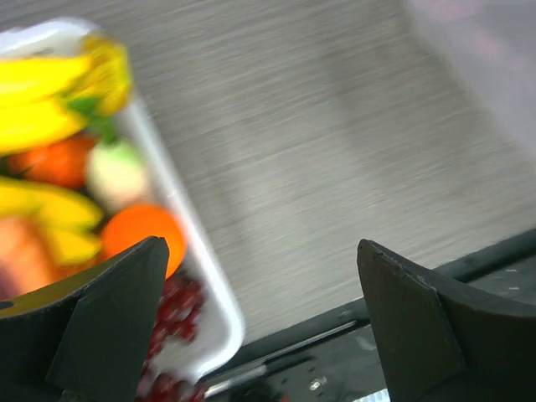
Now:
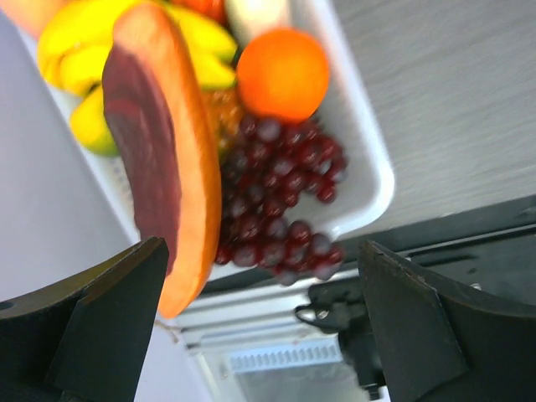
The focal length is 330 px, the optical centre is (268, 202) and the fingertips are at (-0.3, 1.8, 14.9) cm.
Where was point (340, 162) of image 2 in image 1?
[199, 307]
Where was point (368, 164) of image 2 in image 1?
[220, 312]
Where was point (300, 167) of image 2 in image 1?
[163, 322]
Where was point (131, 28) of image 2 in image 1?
out of view
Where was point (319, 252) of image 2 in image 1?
[184, 399]
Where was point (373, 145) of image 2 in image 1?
[221, 293]
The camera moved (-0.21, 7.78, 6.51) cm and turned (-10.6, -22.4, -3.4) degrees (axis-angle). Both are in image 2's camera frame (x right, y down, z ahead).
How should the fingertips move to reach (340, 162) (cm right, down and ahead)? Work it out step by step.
Same point in image 1: (199, 307)
Lens distortion: small
Without the rotation = (199, 307) rotated by (10.6, 22.4, 3.4) degrees = (326, 241)
Shift in y = 241 - 162 = 79 px
Pixels from centre = 241 - 202 = 39 px
Depth = (focal length · move down - pixels from centre · move ahead) / shift = (330 · 7.78 - 39 · 6.51) / 79 = (2567.4 - 253.89) / 79 = 2313.51 / 79 = 29.3 cm
Right of the camera = (x - centre x) · depth / focal length = (340 - 268) · 29.3 / 330 = 6.4 cm
Down from the camera = (y - centre y) · depth / focal length = (162 - 202) · 29.3 / 330 = -3.6 cm
From the fingertips = (right, down, depth) - fingertips = (6.4, -3.6, 29.3) - (-0.3, 1.8, 14.9) = (6.7, -5.4, 14.4) cm
If I closed now, would that point be between the fingertips? no
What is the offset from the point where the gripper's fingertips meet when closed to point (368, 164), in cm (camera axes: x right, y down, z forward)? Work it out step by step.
Same point in image 1: (220, 312)
Lens distortion: small
Without the rotation = (220, 312) rotated by (10.6, 22.4, 3.4) degrees = (346, 249)
Shift in y = 249 - 164 = 85 px
Pixels from centre = 249 - 202 = 47 px
Depth = (focal length · move down - pixels from centre · move ahead) / shift = (330 · 7.78 - 47 · 6.51) / 85 = (2567.4 - 305.97) / 85 = 2261.43 / 85 = 26.6 cm
Right of the camera = (x - centre x) · depth / focal length = (368 - 268) · 26.6 / 330 = 8.1 cm
Down from the camera = (y - centre y) · depth / focal length = (164 - 202) · 26.6 / 330 = -3.1 cm
From the fingertips = (right, down, depth) - fingertips = (8.1, -3.1, 26.6) - (-0.3, 1.8, 14.9) = (8.4, -4.9, 11.7) cm
If I closed now, would that point be between the fingertips? no
